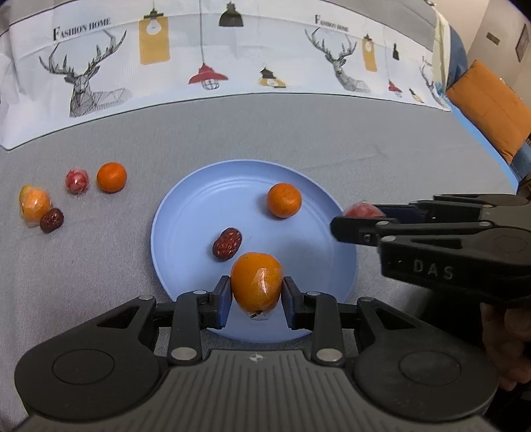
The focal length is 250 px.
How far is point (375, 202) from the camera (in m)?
0.321
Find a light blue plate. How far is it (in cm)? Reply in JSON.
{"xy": [222, 195], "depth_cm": 26.9}
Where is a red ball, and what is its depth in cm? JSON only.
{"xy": [76, 180], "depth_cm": 22.6}
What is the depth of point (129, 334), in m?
0.064
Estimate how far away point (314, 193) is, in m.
0.280
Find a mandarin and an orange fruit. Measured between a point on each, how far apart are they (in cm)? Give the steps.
Mandarin: at (111, 177), depth ~ 24.0 cm
Orange fruit: at (255, 273), depth ~ 13.9 cm
Offset across the image ~ 18.2 cm
Depth offset = 24.0 - 13.9 = 10.1 cm
Total distance = sqrt(offset across the image**2 + depth offset**2) = sqrt(18.2**2 + 10.1**2) = 20.8 cm
